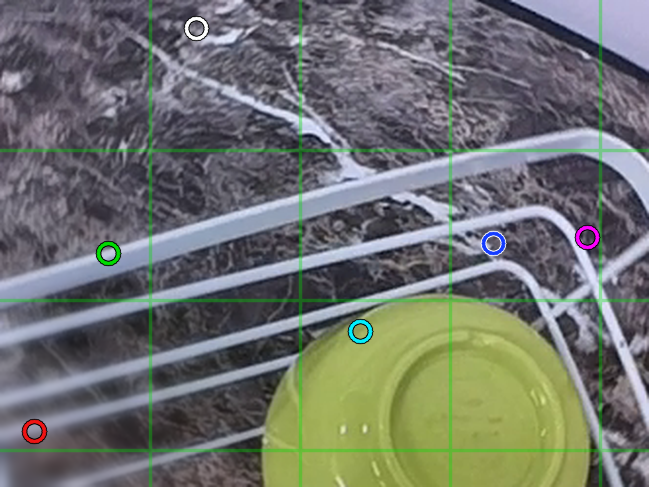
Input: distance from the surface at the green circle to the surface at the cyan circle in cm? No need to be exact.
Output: About 12 cm
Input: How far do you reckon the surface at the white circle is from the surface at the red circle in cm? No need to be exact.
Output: About 21 cm
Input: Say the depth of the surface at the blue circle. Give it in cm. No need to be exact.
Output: About 29 cm
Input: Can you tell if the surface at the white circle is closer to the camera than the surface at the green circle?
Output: No
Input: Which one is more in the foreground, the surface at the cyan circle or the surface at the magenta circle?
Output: The surface at the cyan circle
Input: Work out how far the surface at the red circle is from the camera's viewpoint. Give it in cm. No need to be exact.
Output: About 23 cm
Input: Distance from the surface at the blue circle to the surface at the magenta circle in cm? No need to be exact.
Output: About 5 cm
